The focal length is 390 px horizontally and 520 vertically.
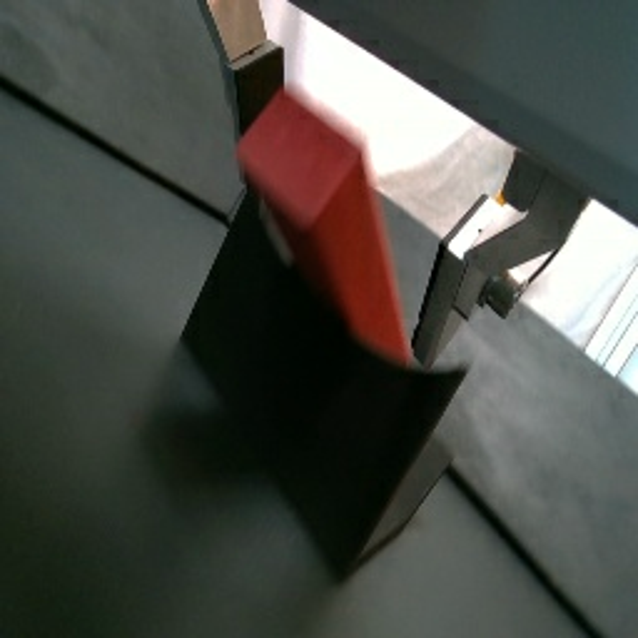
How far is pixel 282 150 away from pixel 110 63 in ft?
1.18

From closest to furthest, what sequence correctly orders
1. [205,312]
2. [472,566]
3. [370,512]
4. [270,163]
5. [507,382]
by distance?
[270,163] < [370,512] < [205,312] < [472,566] < [507,382]

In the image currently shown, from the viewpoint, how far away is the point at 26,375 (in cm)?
11.8

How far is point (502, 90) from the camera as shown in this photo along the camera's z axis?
0.223 ft

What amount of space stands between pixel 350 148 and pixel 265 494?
0.10m

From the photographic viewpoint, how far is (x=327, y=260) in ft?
0.42

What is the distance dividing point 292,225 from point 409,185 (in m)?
0.54

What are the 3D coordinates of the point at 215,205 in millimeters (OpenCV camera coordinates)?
(-124, -112, 503)

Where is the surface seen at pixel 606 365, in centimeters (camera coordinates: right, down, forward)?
(34.3, 3.8, 44.9)

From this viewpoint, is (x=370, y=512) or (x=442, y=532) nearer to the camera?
(x=370, y=512)

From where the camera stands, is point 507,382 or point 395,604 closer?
point 395,604

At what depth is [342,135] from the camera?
11.7 centimetres

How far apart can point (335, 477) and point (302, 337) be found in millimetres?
44

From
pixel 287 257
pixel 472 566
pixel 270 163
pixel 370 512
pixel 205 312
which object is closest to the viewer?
pixel 270 163

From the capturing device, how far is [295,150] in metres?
0.12

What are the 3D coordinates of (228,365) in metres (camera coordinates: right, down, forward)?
(-0.040, 0.015, 0.185)

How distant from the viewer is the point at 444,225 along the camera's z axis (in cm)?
59.3

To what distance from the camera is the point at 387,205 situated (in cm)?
53.6

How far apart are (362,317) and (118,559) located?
0.10 m

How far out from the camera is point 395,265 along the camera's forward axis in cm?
47.2

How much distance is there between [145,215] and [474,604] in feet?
1.01

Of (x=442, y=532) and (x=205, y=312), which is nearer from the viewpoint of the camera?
(x=205, y=312)

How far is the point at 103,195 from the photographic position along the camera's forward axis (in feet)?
0.94
